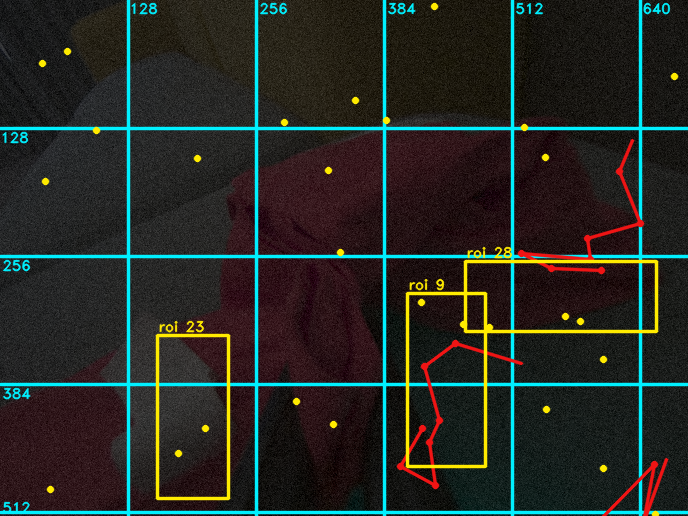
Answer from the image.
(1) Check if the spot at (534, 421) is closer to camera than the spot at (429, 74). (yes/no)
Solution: Yes
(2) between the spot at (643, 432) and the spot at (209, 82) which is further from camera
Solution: The spot at (209, 82)
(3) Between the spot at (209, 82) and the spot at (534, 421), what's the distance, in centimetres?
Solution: 100.0 centimeters
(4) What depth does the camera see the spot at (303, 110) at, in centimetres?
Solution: 60.6 centimeters
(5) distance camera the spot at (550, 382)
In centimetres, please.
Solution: 12.4 centimeters
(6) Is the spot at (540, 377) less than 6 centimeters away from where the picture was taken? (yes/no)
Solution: No
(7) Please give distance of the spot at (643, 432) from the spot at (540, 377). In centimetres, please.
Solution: 3.3 centimeters
